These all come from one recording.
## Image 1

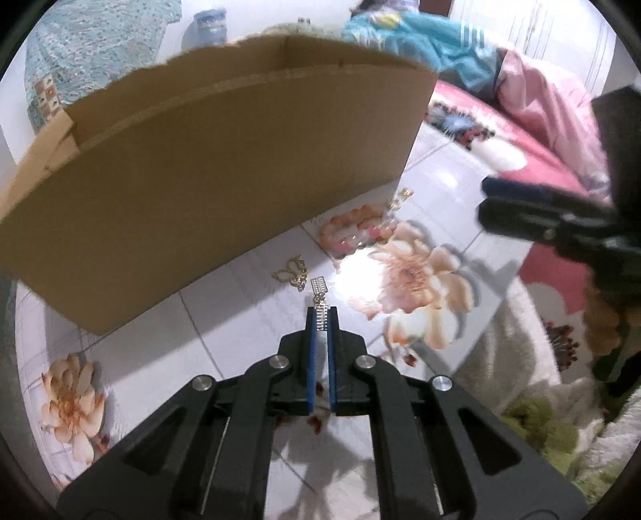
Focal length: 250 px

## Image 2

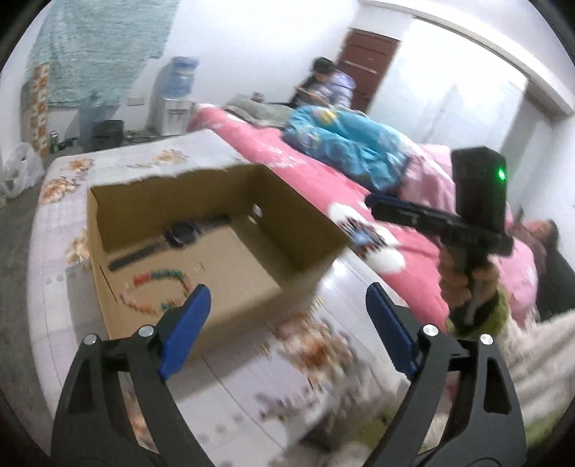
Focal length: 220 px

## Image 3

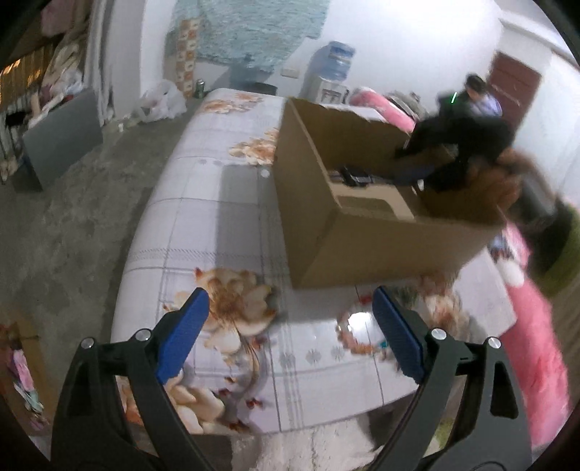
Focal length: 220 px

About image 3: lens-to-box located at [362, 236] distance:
15 centimetres
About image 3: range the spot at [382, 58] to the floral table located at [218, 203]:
231 centimetres
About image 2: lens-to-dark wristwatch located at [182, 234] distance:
33 centimetres
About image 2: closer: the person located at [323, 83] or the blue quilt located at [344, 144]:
the blue quilt
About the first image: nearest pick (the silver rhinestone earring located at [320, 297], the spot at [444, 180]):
the silver rhinestone earring located at [320, 297]
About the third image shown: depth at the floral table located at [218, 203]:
26 centimetres
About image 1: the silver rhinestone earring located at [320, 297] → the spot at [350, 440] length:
9 centimetres
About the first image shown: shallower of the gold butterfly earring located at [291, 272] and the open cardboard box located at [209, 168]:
the open cardboard box
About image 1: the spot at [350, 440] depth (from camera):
10 centimetres
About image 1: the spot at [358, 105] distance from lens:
12 centimetres
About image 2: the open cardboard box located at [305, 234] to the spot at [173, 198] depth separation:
5 centimetres
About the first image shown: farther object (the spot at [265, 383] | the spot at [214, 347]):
the spot at [214, 347]
